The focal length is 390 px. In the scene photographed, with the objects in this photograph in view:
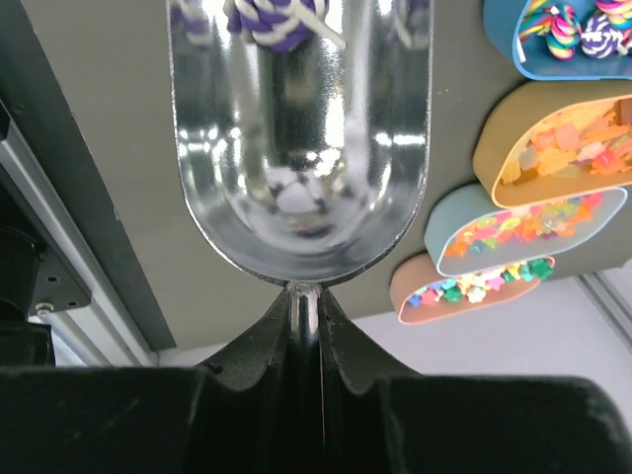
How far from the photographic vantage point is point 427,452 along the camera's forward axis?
0.029 meters

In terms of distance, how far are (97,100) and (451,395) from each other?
0.813 ft

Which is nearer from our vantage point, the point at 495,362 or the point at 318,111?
the point at 318,111

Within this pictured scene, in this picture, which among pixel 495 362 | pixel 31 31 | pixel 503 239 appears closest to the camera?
pixel 31 31

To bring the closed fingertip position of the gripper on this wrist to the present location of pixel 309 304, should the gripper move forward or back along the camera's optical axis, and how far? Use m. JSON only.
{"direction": "back", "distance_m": 0.033}

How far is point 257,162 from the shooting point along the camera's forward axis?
98 millimetres

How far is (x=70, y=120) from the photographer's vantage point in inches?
8.94

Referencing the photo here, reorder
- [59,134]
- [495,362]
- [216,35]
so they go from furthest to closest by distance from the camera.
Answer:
[495,362] → [59,134] → [216,35]

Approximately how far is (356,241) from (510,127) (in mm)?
229

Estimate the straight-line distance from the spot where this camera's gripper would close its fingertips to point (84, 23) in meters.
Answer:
0.172

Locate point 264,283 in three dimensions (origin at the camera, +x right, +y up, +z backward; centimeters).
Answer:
(-5.5, -4.6, -40.9)

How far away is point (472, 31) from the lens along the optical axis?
0.789ft

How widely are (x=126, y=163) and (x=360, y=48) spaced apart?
0.212 meters

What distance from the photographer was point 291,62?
0.306 ft

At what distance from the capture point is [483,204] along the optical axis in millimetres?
334

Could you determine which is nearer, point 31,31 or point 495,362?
point 31,31

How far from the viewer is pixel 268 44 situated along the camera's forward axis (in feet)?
0.300

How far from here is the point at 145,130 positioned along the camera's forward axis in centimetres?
24.0

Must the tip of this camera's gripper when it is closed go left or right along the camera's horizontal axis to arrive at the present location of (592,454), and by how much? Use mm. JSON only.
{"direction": "right", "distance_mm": 26}

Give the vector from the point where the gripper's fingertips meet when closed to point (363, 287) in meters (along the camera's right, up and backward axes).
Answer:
(0.062, -0.037, -0.321)

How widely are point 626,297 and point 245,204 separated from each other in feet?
2.539

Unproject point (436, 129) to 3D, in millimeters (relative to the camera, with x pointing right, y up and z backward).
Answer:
(94, 85, -298)

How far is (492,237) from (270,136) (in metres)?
0.379

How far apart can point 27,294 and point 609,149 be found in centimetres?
46.6

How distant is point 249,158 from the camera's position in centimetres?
9.8

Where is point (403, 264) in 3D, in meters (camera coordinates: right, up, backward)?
(0.100, -0.027, -0.441)

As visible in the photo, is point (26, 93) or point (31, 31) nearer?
point (31, 31)
